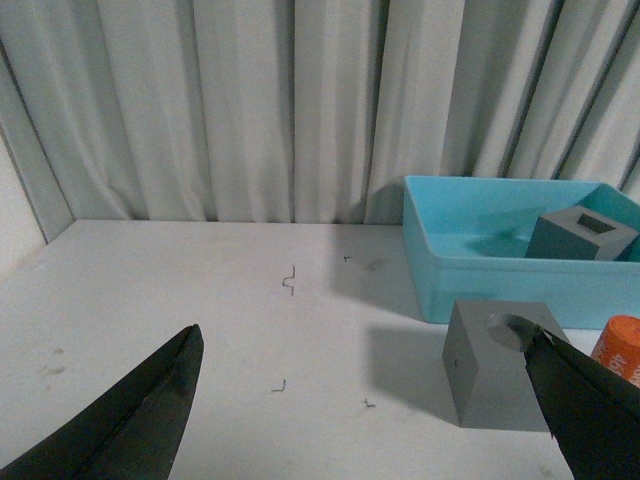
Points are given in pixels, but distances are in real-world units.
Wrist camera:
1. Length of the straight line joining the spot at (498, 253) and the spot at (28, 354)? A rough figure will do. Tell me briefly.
Somewhere around 63 cm.
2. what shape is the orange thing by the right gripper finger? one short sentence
It's a cylinder.
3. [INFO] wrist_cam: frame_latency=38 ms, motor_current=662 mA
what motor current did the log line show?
662 mA
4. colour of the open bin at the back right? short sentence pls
The bin is light blue.
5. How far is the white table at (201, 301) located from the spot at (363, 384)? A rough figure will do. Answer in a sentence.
It's about 24 cm.
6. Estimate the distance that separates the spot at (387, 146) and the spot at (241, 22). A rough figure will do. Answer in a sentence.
It comes to 26 cm.
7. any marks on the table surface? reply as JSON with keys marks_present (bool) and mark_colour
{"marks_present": true, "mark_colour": "black"}
